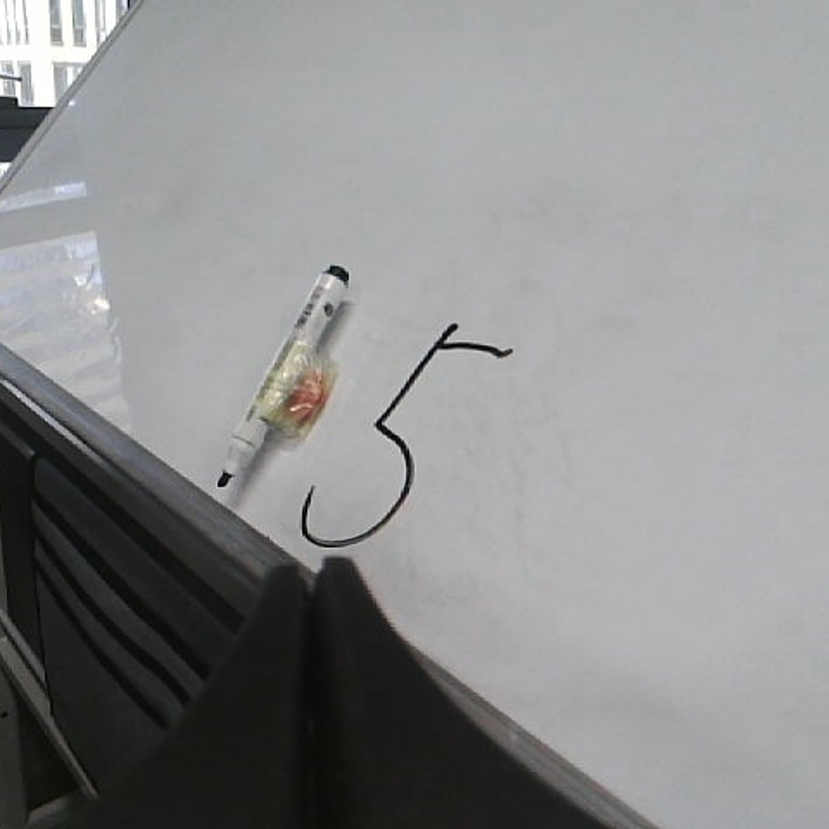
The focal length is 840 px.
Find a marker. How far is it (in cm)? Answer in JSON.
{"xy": [332, 284], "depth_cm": 44.7}
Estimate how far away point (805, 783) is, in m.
0.24
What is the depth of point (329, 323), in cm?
46.8
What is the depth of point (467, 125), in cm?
48.0
